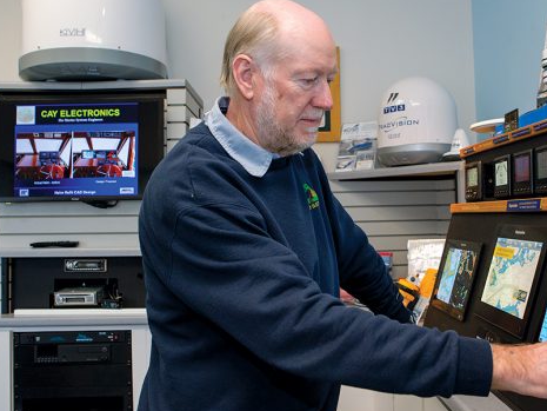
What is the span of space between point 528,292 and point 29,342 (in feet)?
7.34

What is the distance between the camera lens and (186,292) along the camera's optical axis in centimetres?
104

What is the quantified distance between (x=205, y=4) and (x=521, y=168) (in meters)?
2.54

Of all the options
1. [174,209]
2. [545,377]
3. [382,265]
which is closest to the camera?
[545,377]

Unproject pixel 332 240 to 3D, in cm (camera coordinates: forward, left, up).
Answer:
(140, -14, -9)

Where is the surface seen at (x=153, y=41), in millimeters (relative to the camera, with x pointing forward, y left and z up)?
(2786, 568, 779)

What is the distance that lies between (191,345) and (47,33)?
2.02 metres

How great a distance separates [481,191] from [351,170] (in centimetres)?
145

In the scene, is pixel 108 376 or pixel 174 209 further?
pixel 108 376

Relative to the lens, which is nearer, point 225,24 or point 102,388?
point 102,388

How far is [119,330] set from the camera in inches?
104

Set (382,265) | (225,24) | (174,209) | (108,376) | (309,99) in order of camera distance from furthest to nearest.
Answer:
(225,24), (108,376), (382,265), (309,99), (174,209)

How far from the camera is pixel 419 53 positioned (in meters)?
3.35

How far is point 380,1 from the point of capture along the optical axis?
3362mm

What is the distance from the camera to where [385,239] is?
324cm

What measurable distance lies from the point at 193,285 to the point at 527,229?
728 mm

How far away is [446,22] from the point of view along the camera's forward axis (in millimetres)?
3341

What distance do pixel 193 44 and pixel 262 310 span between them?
2743 mm

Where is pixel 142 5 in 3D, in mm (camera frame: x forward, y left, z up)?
(2740, 607, 936)

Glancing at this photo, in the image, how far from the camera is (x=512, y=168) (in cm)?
136

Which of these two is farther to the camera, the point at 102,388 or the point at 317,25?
the point at 102,388

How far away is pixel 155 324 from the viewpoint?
1.18 m

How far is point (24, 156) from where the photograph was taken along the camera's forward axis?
2.83 m
